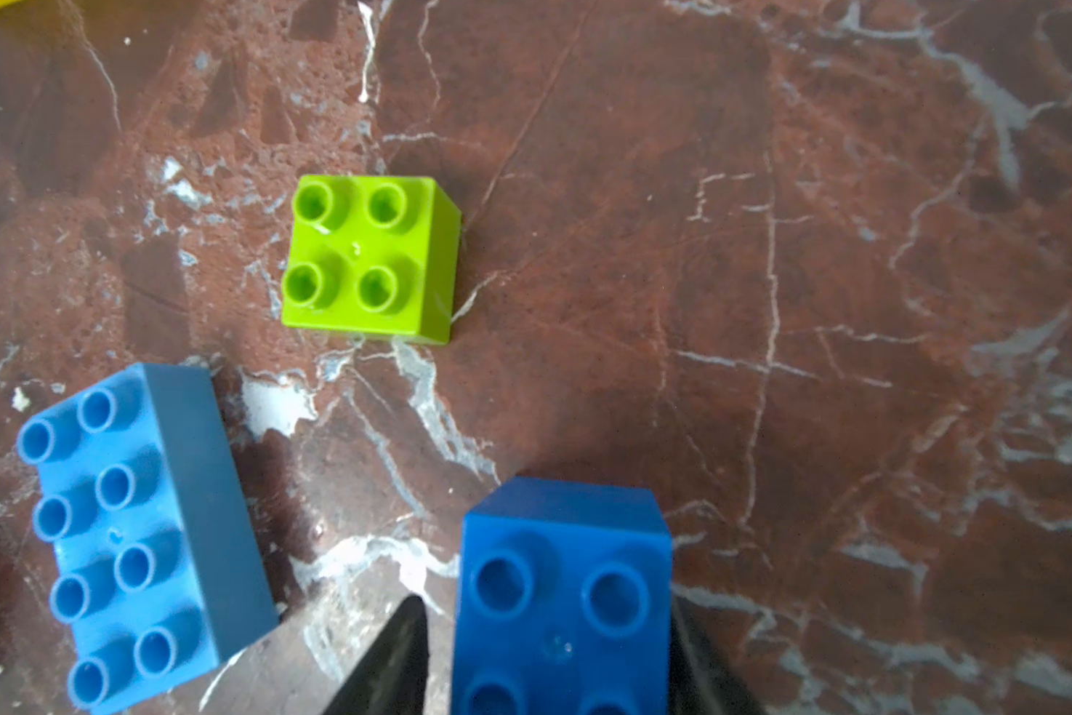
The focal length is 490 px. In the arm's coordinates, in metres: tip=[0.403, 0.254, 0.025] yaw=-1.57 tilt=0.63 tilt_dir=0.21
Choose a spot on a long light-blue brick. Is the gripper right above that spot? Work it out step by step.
Long light-blue brick: pixel (143, 540)
Going straight down, the gripper lands at: (542, 617)
Offset right in the image ≈ -0.084 m
Offset up in the image ≈ 0.011 m
Image right, in the arm's axes = (cos(yaw), sin(yaw)) = (cos(-1.57), sin(-1.57)) = (0.001, -1.000)
Image up, in the arm's axes = (-sin(yaw), cos(yaw)) = (1.000, 0.001)
Move = offset right * image right + offset up * image up = -0.084 * (0.001, -1.000) + 0.011 * (1.000, 0.001) = (0.011, 0.084) m
Target = tip + move = (0.403, 0.254) + (0.011, 0.084) = (0.414, 0.338) m
Distance to move = sqrt(0.011^2 + 0.084^2) = 0.085 m
Lined up (within 0.02 m)? 0.085 >= 0.02, so no
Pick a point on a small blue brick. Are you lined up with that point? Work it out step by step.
Small blue brick: pixel (565, 622)
Going straight down, the gripper lands at: (542, 617)
Offset right in the image ≈ 0.007 m
Offset up in the image ≈ 0.008 m
Image right, in the arm's axes = (cos(yaw), sin(yaw)) = (cos(-1.57), sin(-1.57)) = (0.001, -1.000)
Image up, in the arm's axes = (-sin(yaw), cos(yaw)) = (1.000, 0.001)
Move = offset right * image right + offset up * image up = 0.007 * (0.001, -1.000) + 0.008 * (1.000, 0.001) = (0.008, -0.007) m
Target = tip + move = (0.403, 0.254) + (0.008, -0.007) = (0.411, 0.247) m
Distance to move = sqrt(0.008^2 + (-0.007)^2) = 0.011 m
Lined up (within 0.02 m)? 0.011 < 0.02, so yes
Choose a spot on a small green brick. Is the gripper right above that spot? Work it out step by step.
Small green brick: pixel (371, 255)
Going straight down, the gripper lands at: (542, 617)
Offset right in the image ≈ -0.036 m
Offset up in the image ≈ 0.067 m
Image right, in the arm's axes = (cos(yaw), sin(yaw)) = (cos(-1.57), sin(-1.57)) = (0.001, -1.000)
Image up, in the arm's axes = (-sin(yaw), cos(yaw)) = (1.000, 0.001)
Move = offset right * image right + offset up * image up = -0.036 * (0.001, -1.000) + 0.067 * (1.000, 0.001) = (0.067, 0.036) m
Target = tip + move = (0.403, 0.254) + (0.067, 0.036) = (0.470, 0.290) m
Distance to move = sqrt(0.067^2 + 0.036^2) = 0.076 m
Lined up (within 0.02 m)? 0.076 >= 0.02, so no
